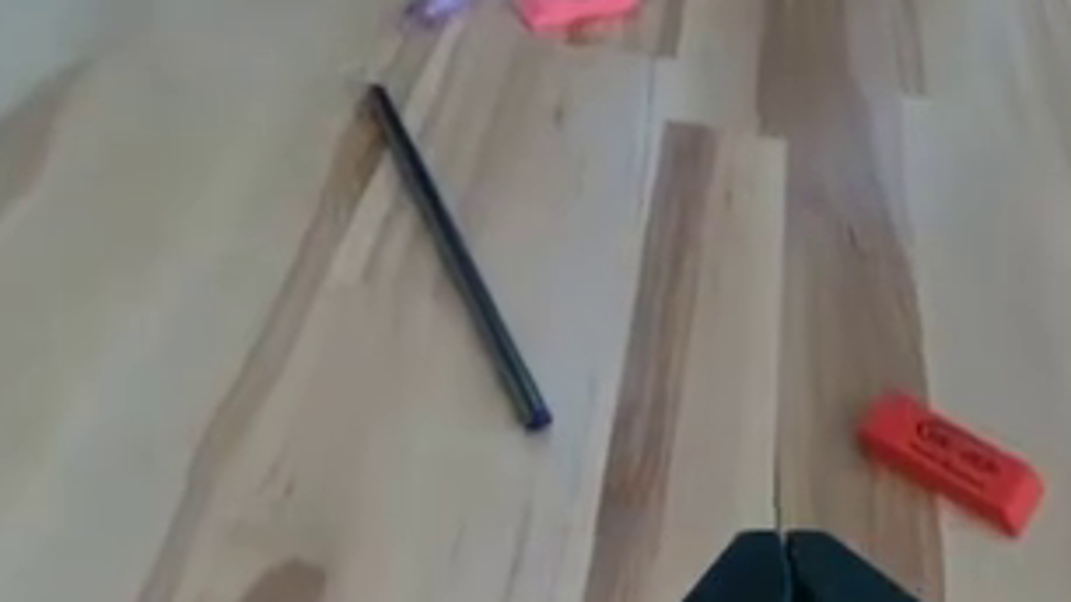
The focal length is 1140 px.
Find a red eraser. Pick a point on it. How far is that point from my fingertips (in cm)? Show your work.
Where the fingertips would meet: at (795, 579), depth ≈ 10.9 cm
Red eraser: at (953, 463), depth ≈ 30.1 cm
Ahead = object depth - fingertip depth = 30.1 - 10.9 = 19.2 cm
Right of the fingertips ≈ 6.1 cm
Down from the fingertips ≈ 0.2 cm
Total distance = √(ahead² + right² + down²) = √(19.2² + 6.1² + 0.2²) = 20.1 cm
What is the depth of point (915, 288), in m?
0.357
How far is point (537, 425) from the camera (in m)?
0.292
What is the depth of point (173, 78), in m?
0.371
